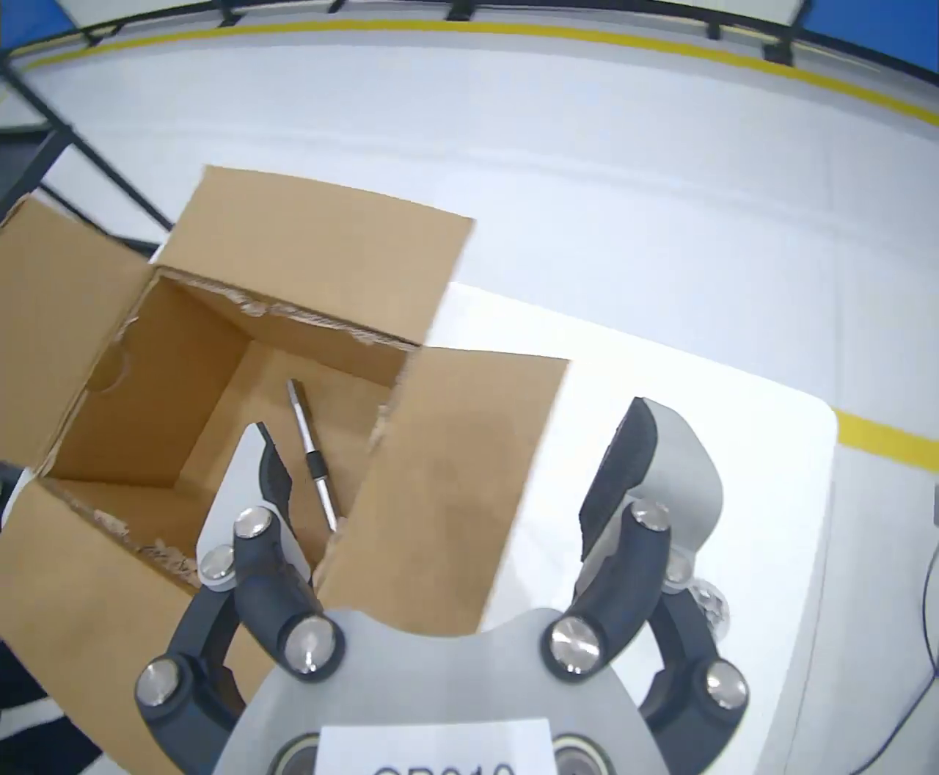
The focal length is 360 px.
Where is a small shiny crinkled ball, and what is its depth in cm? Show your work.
Pixel: (714, 602)
Edges: (699, 578), (726, 633)
Size in pixels = √((726 − 699)² + (633 − 578)²) = 61 px
Physical size ≈ 5.5 cm
Distance = focal length × physical size / size in pixels = 360 × 5.5 / 61 = 32.5 cm
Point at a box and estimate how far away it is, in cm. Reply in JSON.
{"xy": [469, 478], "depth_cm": 22.5}
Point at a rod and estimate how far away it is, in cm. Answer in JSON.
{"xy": [313, 455], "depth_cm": 40.4}
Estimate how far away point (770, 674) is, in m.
0.31
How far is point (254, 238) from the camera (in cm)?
32.5
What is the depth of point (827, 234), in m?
1.10
